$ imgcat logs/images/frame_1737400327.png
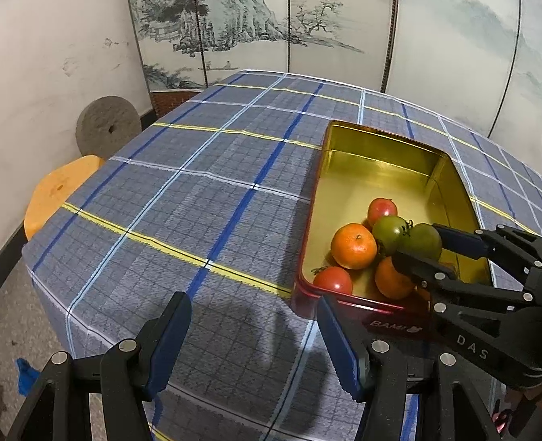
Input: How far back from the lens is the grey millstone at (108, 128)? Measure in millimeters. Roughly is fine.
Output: 1197 millimetres
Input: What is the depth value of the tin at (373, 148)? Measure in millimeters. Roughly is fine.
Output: 307 millimetres
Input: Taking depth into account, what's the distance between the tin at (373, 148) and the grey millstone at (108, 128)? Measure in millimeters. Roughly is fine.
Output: 1501 millimetres
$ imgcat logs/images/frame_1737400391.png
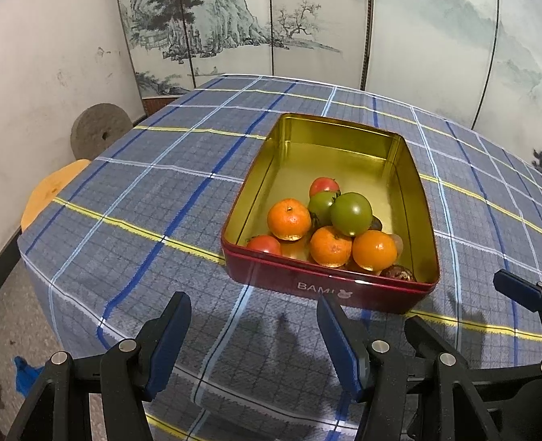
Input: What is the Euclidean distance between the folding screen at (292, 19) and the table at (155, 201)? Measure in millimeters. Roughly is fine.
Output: 1048 millimetres
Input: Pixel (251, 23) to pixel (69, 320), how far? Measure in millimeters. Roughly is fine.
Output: 1307 millimetres
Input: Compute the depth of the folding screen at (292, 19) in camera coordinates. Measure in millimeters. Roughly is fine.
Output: 821 millimetres
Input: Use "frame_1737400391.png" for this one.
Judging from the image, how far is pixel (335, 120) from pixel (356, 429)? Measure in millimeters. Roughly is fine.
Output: 347 millimetres
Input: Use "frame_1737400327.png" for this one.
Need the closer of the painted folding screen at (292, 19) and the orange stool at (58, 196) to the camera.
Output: the orange stool
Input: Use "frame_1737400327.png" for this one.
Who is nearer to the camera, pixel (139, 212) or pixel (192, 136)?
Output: pixel (139, 212)
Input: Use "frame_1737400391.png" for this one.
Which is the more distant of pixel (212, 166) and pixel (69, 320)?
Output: pixel (212, 166)
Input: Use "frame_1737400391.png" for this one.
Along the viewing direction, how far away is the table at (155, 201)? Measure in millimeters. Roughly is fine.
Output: 278 millimetres
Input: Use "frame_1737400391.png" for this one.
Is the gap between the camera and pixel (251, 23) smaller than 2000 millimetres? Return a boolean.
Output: true
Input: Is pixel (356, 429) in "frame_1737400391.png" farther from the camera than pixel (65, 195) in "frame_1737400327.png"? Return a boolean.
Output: false
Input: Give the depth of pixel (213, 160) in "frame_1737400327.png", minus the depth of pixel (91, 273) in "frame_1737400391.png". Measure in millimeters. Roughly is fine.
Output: 108 millimetres
